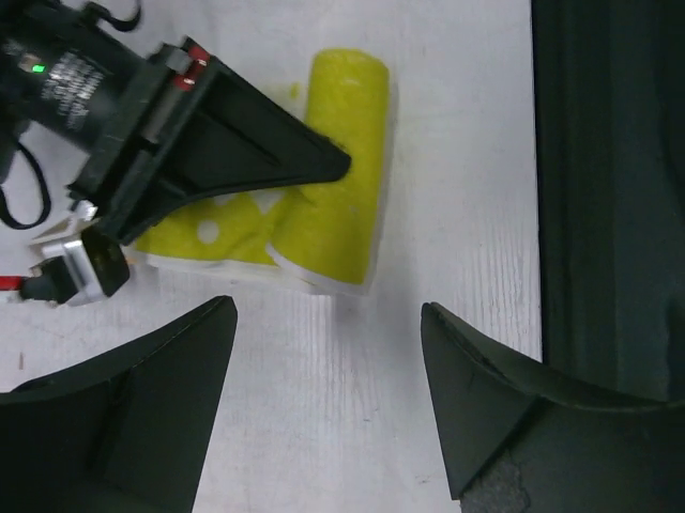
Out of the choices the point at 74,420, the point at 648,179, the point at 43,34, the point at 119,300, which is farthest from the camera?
the point at 119,300

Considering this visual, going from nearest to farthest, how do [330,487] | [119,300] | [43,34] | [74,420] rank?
[74,420] < [43,34] < [330,487] < [119,300]

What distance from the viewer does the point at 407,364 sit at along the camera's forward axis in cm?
24.7

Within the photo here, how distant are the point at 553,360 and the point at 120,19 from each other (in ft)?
1.150

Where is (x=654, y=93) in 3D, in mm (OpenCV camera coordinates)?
(170, -91, 225)

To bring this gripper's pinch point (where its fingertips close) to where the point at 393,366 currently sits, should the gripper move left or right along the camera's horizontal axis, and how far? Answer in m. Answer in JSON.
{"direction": "right", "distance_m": 0.036}

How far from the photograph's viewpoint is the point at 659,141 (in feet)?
0.737

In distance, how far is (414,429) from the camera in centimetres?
24.6

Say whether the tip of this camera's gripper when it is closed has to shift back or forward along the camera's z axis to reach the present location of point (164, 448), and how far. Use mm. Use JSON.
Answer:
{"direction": "back", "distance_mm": 56}

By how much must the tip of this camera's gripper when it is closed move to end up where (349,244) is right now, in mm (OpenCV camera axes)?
(10, -26, 77)

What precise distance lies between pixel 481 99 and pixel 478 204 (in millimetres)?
61

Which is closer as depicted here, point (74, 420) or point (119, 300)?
point (74, 420)

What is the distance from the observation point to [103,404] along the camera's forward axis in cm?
6.9

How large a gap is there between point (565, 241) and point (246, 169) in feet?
0.580

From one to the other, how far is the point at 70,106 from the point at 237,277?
12.6 centimetres

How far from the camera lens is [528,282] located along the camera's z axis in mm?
236

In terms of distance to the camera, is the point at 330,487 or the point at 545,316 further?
the point at 330,487

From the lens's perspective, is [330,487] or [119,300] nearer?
[330,487]

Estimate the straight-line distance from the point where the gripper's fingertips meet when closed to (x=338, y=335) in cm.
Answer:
10.9

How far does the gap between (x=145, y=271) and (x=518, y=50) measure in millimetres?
267

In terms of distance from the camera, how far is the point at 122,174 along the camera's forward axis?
0.192 m

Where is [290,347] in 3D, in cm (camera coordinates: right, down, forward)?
(-3.1, 5.3, 26.0)

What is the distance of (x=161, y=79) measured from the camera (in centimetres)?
18.0

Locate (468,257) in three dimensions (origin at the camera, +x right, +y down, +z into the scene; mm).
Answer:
(73, -3, 242)

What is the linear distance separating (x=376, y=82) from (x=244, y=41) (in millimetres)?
103

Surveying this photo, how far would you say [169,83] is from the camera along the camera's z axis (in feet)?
0.602

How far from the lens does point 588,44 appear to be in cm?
23.1
